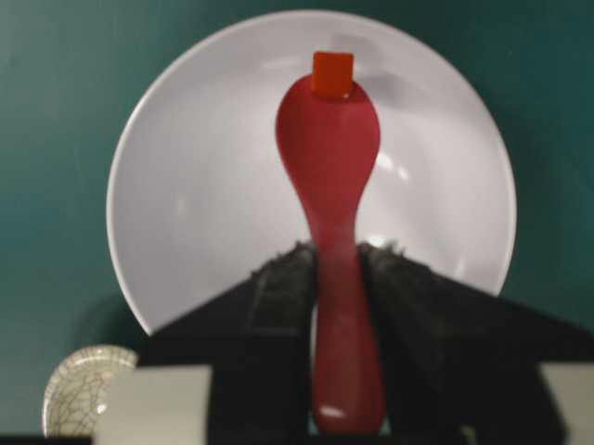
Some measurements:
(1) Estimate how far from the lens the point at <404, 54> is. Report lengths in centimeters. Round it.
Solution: approximately 23 cm
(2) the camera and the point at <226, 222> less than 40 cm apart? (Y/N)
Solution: Y
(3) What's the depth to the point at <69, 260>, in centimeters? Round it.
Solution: approximately 30 cm
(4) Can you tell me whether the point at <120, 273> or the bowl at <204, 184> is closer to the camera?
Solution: the point at <120, 273>
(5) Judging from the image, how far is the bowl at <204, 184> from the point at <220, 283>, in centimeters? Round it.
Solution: approximately 4 cm
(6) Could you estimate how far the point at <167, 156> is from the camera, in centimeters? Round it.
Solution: approximately 25 cm
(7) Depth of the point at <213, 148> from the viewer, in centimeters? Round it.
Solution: approximately 27 cm
